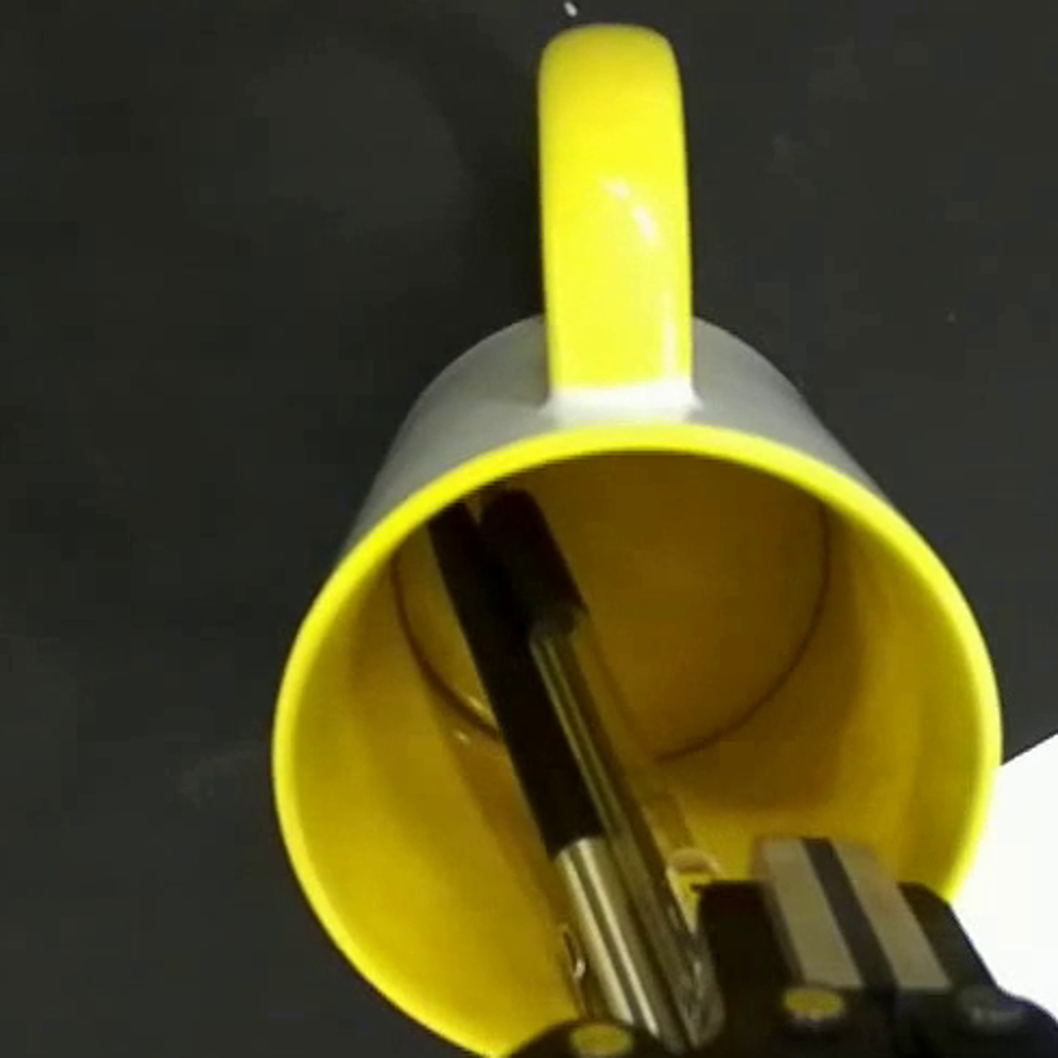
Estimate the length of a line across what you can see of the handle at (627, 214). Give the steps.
Physical size ~ 1.6 cm
Opposite edges: (540, 216), (688, 213)
Apparent size = sqrt((688 - 540)**2 + (216 - 213)**2) = 148 px
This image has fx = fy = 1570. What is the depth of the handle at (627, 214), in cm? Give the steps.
Depth = focal length * physical size / apparent size = 1570 * 1.6 / 148 = 17.0 cm
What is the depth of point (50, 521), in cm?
27.4
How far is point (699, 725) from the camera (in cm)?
27.7
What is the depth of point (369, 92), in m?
0.243
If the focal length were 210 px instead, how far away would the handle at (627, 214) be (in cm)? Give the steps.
Depth = focal length * physical size / apparent size = 210 * 1.6 / 148 = 2.3 cm
